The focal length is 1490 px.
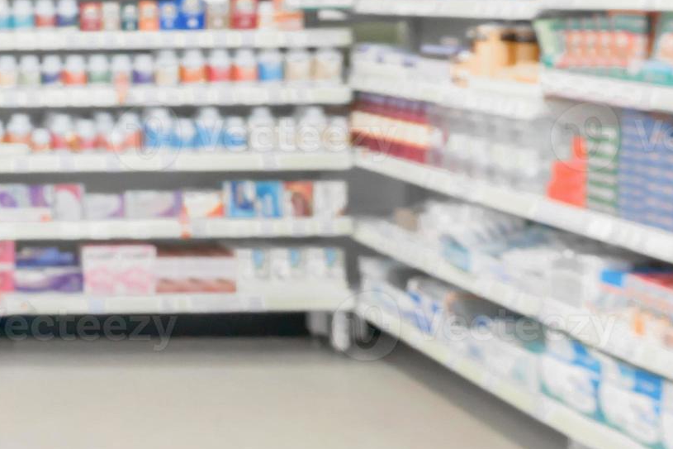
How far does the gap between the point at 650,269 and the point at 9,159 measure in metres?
3.11

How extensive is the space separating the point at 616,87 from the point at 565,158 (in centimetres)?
52

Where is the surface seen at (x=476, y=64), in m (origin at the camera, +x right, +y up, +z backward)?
(0.51, 0.58, -5.39)

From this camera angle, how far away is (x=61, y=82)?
6658 mm

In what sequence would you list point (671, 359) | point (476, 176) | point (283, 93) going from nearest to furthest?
point (671, 359) → point (476, 176) → point (283, 93)

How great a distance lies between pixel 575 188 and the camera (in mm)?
4779

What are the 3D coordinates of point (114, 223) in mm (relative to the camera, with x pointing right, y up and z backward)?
(-967, 5, -6588)

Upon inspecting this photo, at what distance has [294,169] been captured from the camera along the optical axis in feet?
22.3

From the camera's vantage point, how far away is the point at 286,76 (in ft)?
21.8

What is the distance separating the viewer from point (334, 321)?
6644 mm

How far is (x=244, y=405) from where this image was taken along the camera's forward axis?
5869mm

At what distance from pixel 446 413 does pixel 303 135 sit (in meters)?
1.53

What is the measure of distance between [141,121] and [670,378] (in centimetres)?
320

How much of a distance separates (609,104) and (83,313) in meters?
3.31

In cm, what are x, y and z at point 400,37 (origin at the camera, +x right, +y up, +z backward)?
(29, 84, -673)

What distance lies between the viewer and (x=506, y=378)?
5278 mm

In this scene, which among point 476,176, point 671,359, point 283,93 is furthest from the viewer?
point 283,93

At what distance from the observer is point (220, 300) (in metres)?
6.60

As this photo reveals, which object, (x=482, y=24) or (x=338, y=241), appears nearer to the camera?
(x=482, y=24)

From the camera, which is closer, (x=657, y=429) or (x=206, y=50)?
(x=657, y=429)

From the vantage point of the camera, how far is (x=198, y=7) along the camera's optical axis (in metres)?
6.56

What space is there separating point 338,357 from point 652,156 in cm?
264
